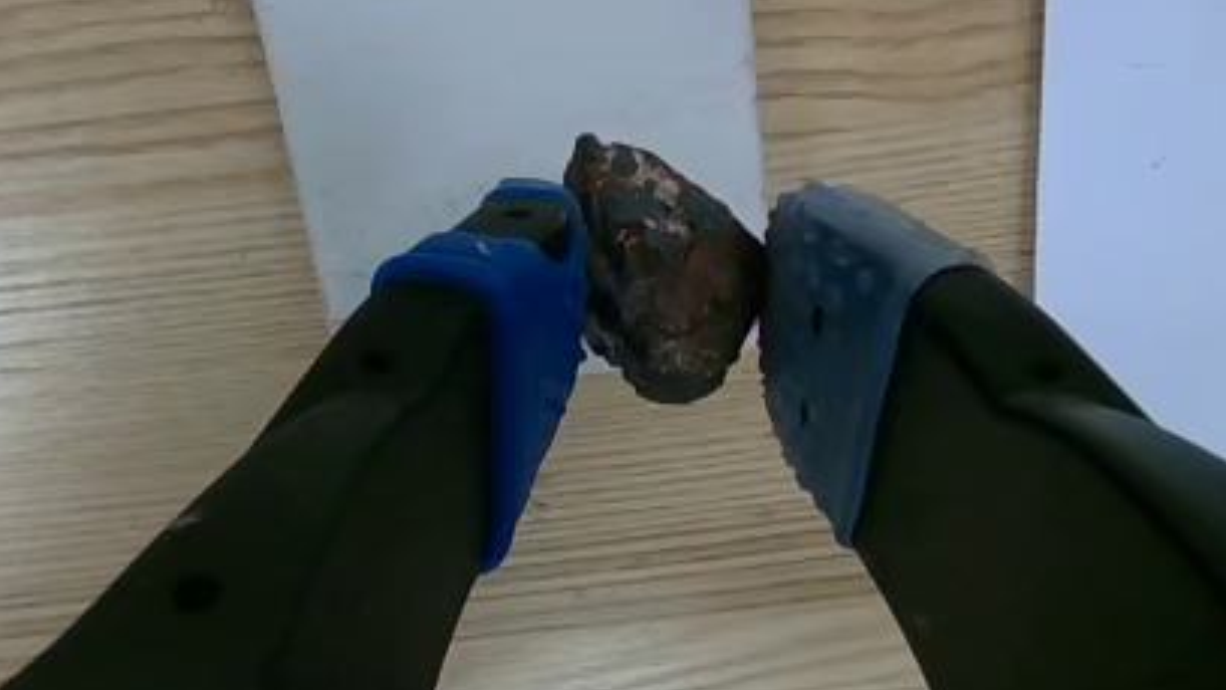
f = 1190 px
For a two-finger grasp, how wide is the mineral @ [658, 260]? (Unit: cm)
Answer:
2.0 centimetres
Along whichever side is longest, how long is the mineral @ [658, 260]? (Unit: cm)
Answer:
2.9 centimetres
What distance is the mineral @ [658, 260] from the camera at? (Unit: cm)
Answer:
13.1 centimetres
